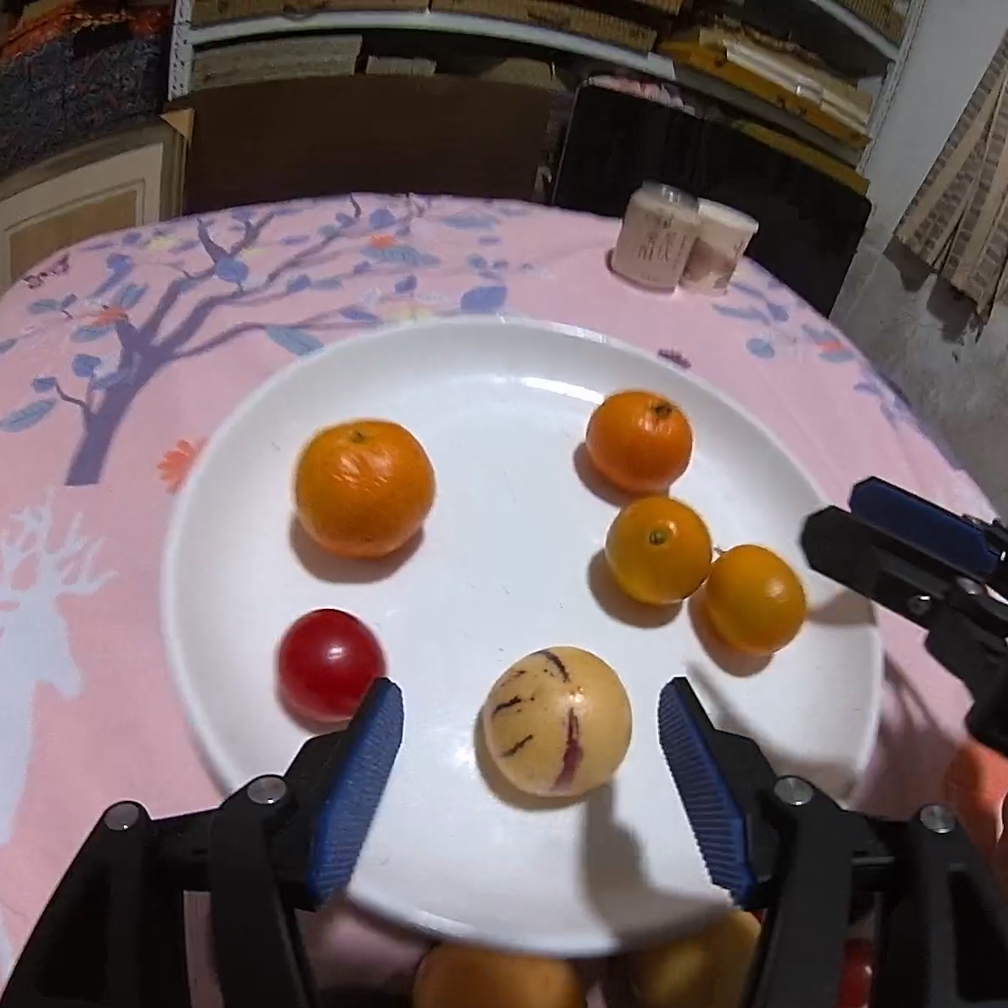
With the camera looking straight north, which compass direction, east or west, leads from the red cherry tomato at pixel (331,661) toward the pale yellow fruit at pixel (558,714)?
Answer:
east
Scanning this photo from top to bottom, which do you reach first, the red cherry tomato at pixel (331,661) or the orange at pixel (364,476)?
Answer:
the orange
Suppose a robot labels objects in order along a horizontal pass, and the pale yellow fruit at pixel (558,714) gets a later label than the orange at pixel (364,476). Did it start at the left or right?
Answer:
left
